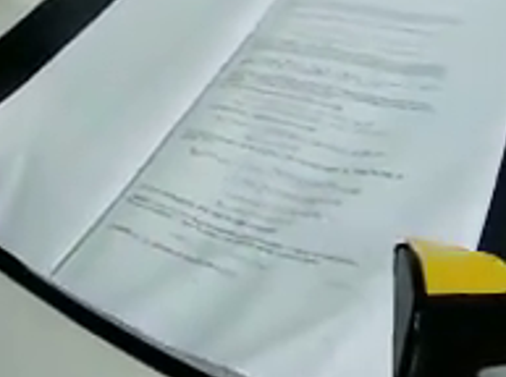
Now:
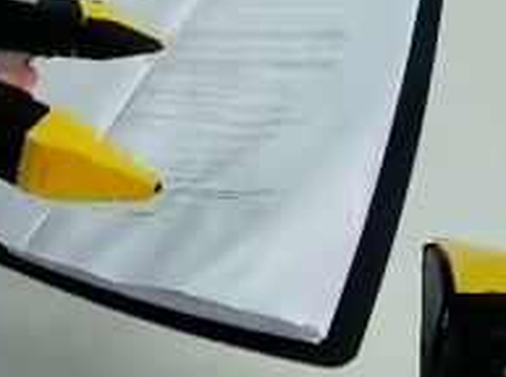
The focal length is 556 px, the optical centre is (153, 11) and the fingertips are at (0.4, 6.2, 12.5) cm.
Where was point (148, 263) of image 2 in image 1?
[202, 326]
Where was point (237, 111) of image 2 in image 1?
[315, 149]
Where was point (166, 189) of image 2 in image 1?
[226, 234]
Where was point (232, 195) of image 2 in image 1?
[306, 256]
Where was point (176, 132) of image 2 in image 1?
[242, 163]
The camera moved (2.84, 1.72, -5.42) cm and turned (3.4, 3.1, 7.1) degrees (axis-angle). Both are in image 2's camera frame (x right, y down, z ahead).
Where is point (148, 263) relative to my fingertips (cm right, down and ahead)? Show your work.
Same point in image 1: (202, 326)
Lens distortion: too large to triangulate
Estimated depth ~ 25.4 cm
Right of the camera ~ -0.3 cm
Down from the camera ~ 12.4 cm
Offset = (right, down, depth) - fingertips = (-0.3, 12.4, 25.4) - (0.4, 6.2, 12.5) = (-0.7, 6.2, 12.9) cm
Between the fingers? no
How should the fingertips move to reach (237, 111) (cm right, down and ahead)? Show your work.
Same point in image 1: (315, 149)
Lens distortion: too large to triangulate
Estimated depth ~ 32.8 cm
Right of the camera = (x - centre x) * depth / focal length = (237 - 153) * 32.8 / 556 = 5.0 cm
Down from the camera = (y - centre y) * depth / focal length = (111 - 11) * 32.8 / 556 = 5.9 cm
Offset = (right, down, depth) - fingertips = (5.0, 5.9, 32.8) - (0.4, 6.2, 12.5) = (4.6, -0.3, 20.3) cm
Between the fingers? no
